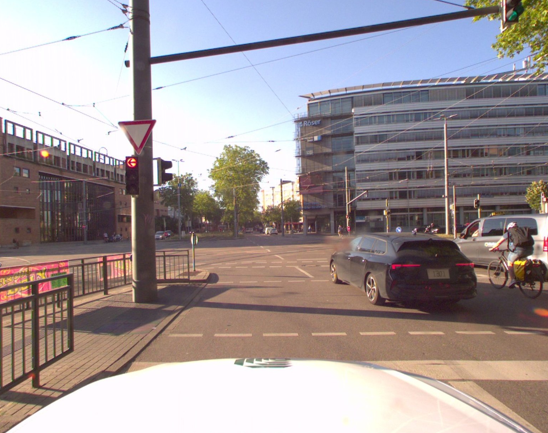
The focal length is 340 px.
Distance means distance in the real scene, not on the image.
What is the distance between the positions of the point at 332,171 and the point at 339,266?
2201 inches

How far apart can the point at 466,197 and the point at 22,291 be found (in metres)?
64.7

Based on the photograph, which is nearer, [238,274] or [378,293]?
[378,293]

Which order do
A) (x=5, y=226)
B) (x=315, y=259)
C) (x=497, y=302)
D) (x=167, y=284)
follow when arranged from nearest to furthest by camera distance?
(x=497, y=302) → (x=167, y=284) → (x=315, y=259) → (x=5, y=226)

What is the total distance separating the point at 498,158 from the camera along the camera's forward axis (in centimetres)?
5952

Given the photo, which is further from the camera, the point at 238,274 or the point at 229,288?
the point at 238,274

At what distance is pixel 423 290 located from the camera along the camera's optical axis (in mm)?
5836

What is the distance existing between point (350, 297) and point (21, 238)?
64.3m

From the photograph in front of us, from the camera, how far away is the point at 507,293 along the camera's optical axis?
8.03 m

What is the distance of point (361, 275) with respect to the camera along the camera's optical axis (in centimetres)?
741

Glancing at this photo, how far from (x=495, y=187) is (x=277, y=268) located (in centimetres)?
5928

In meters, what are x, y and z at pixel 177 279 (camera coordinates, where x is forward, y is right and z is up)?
(9.88, -2.83, -1.81)

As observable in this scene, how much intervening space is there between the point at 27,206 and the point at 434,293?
221 feet

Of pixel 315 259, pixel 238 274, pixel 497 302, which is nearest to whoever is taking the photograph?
pixel 497 302

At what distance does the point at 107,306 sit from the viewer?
694 centimetres

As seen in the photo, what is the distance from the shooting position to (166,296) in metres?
7.82

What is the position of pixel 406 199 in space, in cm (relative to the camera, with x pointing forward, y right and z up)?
(5980, 2238, 287)

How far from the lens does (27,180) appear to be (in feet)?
187

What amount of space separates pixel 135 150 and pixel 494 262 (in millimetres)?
8836

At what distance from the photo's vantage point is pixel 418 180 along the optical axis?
59759 mm

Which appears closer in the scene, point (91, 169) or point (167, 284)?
point (167, 284)

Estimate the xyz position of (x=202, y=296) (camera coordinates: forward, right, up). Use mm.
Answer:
(7881, -1660, -1849)

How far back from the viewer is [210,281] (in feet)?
33.9
